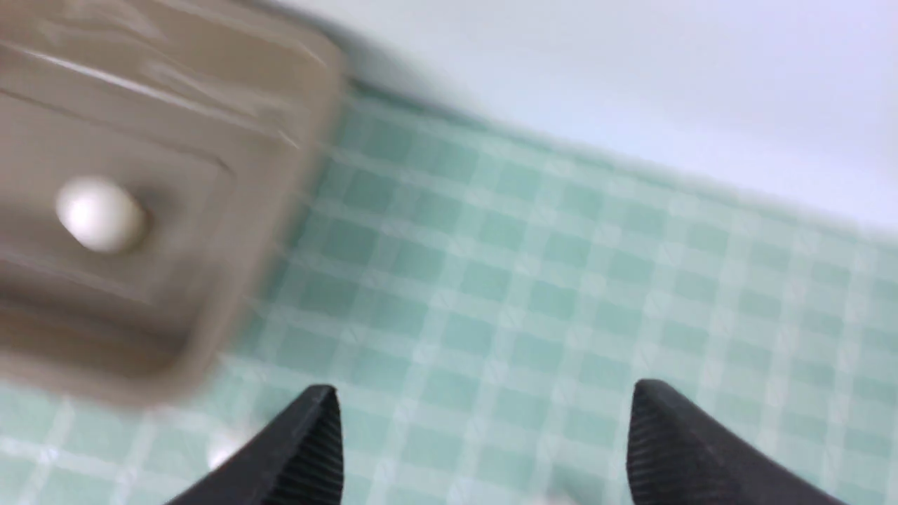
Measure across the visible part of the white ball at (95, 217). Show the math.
Actual span ≈ 4.0 cm
Opposite edges: (75, 238), (124, 189)
Span in the image = √((124 - 75)² + (238 - 189)²) = 69 px
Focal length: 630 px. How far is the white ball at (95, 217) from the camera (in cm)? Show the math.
Depth = focal length · actual span / span in the image = 630 · 4.0 / 69 = 36.5 cm
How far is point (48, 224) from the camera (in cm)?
40.0
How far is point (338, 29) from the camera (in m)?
0.38
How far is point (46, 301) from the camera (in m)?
0.39
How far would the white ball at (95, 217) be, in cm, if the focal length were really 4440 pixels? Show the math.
Depth = focal length · actual span / span in the image = 4440 · 4.0 / 69 = 257.4 cm
